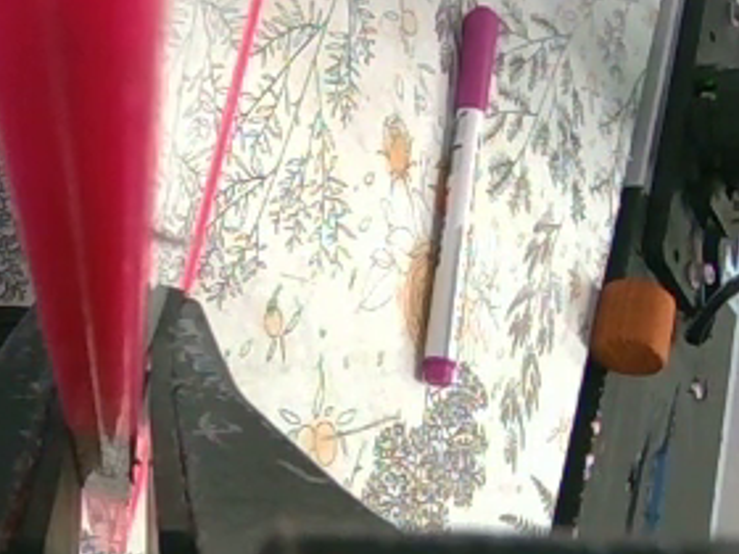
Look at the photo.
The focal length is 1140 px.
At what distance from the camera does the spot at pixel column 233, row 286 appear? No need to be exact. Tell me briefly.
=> The camera is separated from the spot at pixel column 233, row 286 by 32 cm.
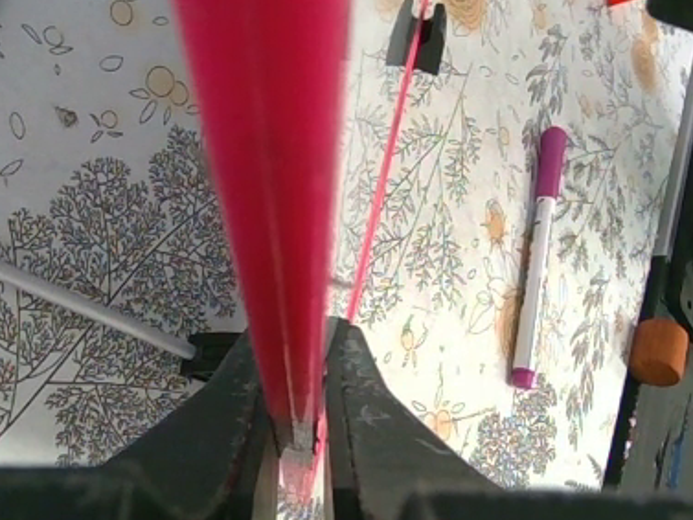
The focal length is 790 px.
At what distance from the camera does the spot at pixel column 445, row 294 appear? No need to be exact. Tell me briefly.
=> The camera is separated from the spot at pixel column 445, row 294 by 35 cm.
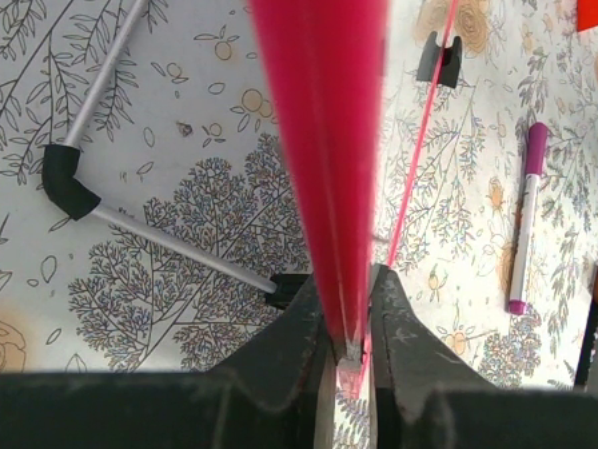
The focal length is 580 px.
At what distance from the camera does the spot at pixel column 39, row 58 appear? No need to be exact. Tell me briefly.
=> The camera is separated from the spot at pixel column 39, row 58 by 20 cm.
